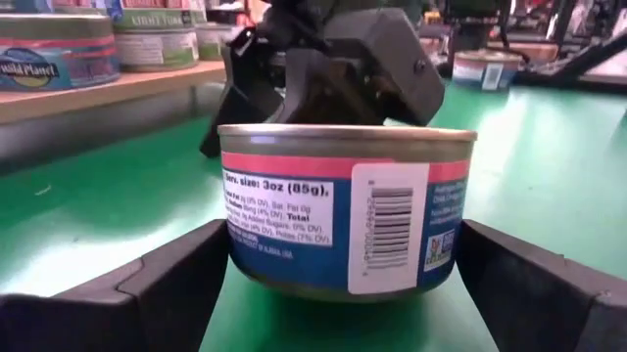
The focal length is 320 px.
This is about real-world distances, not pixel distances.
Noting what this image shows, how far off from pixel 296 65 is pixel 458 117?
0.817 ft

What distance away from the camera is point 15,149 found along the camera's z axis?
0.247m

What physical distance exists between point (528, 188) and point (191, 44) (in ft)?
0.943

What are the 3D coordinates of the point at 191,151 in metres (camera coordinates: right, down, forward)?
(-0.097, -0.022, 0.247)

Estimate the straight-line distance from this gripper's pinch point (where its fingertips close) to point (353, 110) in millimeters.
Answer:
55

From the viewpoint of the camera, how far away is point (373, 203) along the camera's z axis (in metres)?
0.076

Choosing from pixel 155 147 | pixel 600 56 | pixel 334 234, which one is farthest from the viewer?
pixel 600 56

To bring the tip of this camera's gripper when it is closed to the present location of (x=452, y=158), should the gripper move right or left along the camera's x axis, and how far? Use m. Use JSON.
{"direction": "right", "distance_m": 0.025}

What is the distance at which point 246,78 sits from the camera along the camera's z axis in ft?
0.695

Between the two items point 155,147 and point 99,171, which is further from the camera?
point 155,147

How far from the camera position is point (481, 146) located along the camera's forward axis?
25.8cm

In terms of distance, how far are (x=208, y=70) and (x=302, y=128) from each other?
0.248m

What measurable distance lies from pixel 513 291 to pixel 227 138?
8.4cm

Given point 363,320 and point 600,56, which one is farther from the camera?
point 600,56

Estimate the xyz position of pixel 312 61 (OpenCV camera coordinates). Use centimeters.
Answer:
(-0.2, -4.6, 12.5)

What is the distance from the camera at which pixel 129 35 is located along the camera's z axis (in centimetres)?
25.8

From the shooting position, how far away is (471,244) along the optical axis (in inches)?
3.67

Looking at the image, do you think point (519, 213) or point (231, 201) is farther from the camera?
point (519, 213)

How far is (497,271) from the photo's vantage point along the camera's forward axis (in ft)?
0.271

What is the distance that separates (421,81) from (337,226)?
0.079 meters

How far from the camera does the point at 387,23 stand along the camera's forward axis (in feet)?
0.381

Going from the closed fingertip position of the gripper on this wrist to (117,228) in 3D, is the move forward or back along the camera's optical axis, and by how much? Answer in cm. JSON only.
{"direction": "forward", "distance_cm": 4.8}

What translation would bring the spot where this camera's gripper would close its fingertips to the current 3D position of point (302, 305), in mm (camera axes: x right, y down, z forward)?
(-15, 28, 7)

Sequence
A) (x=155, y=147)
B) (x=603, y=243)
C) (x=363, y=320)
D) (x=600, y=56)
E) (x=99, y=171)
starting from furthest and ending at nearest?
(x=600, y=56), (x=155, y=147), (x=99, y=171), (x=603, y=243), (x=363, y=320)

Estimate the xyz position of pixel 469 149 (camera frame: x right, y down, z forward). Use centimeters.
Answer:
(4.3, -0.8, 8.8)

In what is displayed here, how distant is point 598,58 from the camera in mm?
416

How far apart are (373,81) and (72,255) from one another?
15.2 cm
